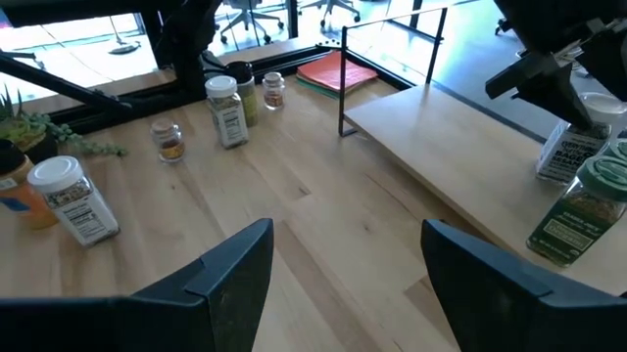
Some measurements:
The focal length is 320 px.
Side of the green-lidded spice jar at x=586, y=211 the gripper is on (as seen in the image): left
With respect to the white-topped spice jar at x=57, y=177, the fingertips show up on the right side of the frame.
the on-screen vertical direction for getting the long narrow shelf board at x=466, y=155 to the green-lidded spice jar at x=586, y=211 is down
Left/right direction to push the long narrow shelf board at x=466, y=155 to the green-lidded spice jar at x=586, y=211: right.
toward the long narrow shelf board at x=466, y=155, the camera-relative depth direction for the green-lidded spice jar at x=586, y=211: farther
